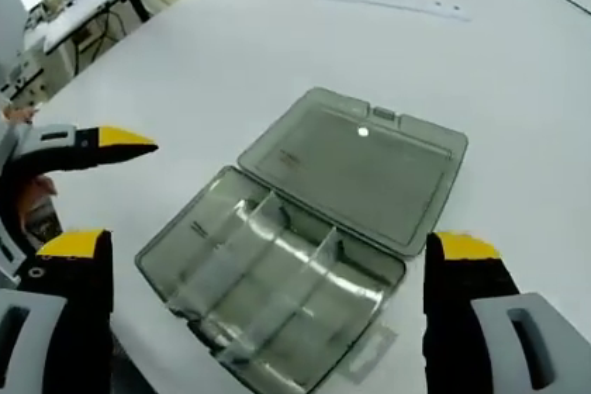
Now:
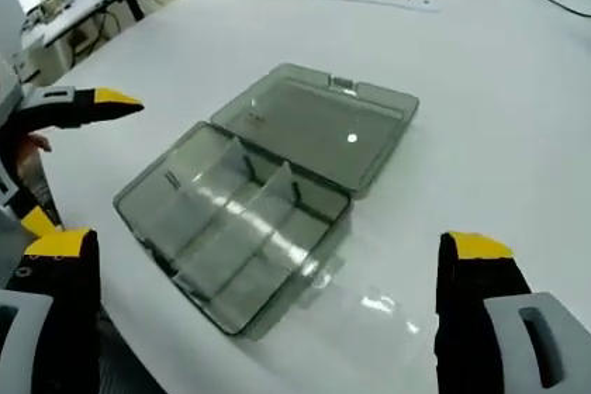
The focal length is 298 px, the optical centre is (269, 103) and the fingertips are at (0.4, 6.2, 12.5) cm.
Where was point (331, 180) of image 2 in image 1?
[383, 244]
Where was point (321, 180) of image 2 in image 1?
[371, 244]
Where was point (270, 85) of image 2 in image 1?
[302, 112]
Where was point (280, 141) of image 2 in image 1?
[320, 189]
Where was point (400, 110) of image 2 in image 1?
[448, 150]
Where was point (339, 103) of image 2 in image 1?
[381, 137]
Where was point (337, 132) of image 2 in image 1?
[381, 175]
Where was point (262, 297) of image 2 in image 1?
[314, 374]
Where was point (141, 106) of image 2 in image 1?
[154, 145]
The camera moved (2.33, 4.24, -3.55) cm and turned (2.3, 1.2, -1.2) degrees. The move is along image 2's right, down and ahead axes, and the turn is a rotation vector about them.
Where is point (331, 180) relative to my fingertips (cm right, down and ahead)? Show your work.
In image 1: (383, 244)
Lens distortion: too large to triangulate
Estimated depth ≈ 19.0 cm
Right of the camera ≈ 4.1 cm
Down from the camera ≈ 5.1 cm
From the fingertips = (right, down, depth) − fingertips = (4.1, 5.1, 19.0) − (0.4, 6.2, 12.5) = (3.7, -1.1, 6.5) cm
Is that point where the fingertips would close? no
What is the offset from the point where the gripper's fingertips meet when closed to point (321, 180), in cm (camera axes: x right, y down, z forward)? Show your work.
In image 1: (371, 244)
Lens distortion: too large to triangulate
Estimated depth ≈ 19.3 cm
Right of the camera ≈ 3.5 cm
Down from the camera ≈ 5.2 cm
From the fingertips = (right, down, depth) − fingertips = (3.5, 5.2, 19.3) − (0.4, 6.2, 12.5) = (3.1, -1.0, 6.8) cm
Is that point where the fingertips would close? no
